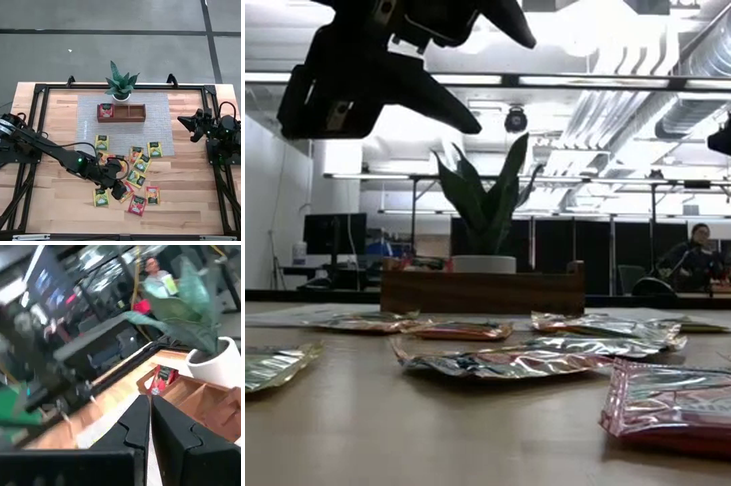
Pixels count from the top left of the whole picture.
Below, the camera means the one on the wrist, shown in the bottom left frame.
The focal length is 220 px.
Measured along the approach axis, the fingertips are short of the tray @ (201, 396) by 22.7 cm.
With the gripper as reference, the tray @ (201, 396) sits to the right.
